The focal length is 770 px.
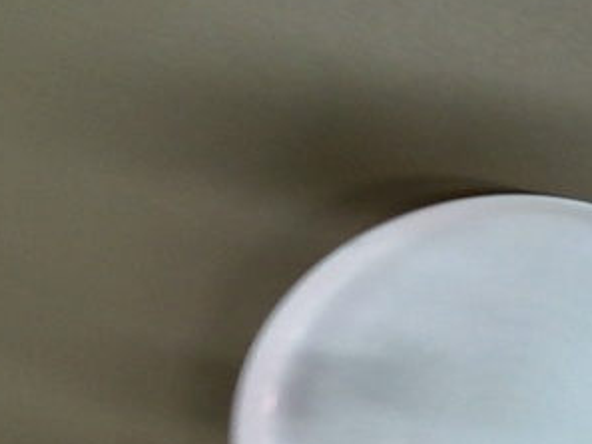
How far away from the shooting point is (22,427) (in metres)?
0.303

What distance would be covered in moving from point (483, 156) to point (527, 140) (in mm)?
15

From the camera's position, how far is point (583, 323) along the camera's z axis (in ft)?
0.851

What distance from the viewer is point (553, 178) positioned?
25.3 centimetres

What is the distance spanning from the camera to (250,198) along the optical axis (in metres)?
0.268

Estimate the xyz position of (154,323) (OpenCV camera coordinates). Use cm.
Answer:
(-5.2, 3.8, 28.4)

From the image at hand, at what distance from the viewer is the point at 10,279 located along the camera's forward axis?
288mm

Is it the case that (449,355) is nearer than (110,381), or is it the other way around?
(449,355)

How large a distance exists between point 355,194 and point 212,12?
0.247 feet

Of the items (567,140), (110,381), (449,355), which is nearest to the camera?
(567,140)

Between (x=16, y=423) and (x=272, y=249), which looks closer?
(x=272, y=249)

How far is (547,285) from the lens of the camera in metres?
0.257

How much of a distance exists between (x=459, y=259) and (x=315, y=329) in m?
0.056

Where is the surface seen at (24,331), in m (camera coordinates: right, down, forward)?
(-0.103, 0.042, 0.293)

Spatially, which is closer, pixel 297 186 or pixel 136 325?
pixel 297 186

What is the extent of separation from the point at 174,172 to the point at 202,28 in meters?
0.049

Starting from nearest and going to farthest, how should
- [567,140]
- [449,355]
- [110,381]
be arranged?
[567,140]
[449,355]
[110,381]

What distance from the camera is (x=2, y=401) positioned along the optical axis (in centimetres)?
30.1

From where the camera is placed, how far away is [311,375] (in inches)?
10.94

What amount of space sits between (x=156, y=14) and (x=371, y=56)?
7.2 centimetres

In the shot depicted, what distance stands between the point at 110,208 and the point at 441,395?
0.446 feet

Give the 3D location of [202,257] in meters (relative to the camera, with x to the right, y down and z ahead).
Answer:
(-0.033, 0.013, 0.276)

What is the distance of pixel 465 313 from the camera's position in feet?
0.868
